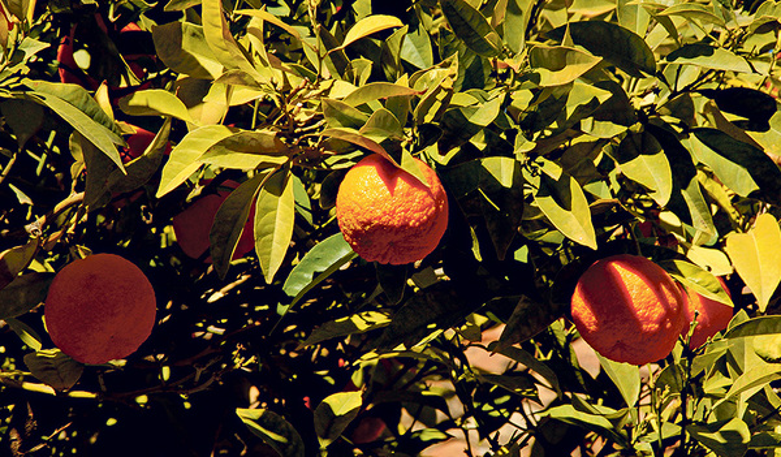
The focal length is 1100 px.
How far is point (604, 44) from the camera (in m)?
0.69
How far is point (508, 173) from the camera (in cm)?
64.5
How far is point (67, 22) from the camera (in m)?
0.81
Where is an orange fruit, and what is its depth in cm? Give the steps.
Location: (628, 309)
Opposite edges: (581, 276), (674, 343)
Span in the image = √((674 - 581)² + (343 - 276)²) = 115 px
Physical span ≈ 7.4 cm
Depth = focal length · physical span / span in the image = 1100 · 7.4 / 115 = 70.8 cm
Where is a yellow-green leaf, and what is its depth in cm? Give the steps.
Location: (274, 221)
Opposite edges: (268, 283), (280, 171)
Span in the image = √((280 - 268)² + (283 - 171)²) = 113 px
Physical span ≈ 6.8 cm
Depth = focal length · physical span / span in the image = 1100 · 6.8 / 113 = 66.2 cm
